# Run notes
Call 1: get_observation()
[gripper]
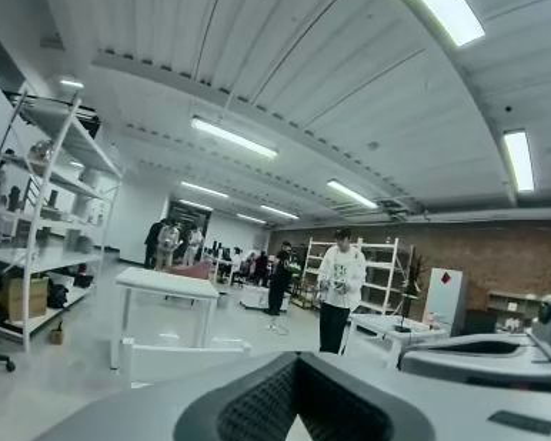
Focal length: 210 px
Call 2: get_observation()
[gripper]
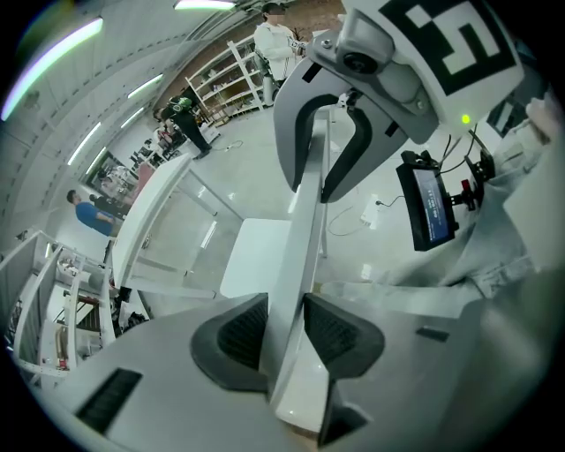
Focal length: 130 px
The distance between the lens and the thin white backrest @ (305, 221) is 0.11 m.
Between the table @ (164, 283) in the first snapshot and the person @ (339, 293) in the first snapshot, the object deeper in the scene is the person.
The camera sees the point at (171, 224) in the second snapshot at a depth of 1.73 m.
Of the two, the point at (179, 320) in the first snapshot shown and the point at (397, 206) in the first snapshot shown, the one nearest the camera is the point at (179, 320) in the first snapshot shown.
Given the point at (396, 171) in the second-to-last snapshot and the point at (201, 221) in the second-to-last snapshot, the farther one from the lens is the point at (201, 221) in the second-to-last snapshot.
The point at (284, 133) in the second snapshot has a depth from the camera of 0.09 m.
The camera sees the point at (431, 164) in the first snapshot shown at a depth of 2.70 m.
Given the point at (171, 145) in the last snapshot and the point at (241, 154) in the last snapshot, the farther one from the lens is the point at (171, 145) in the last snapshot.
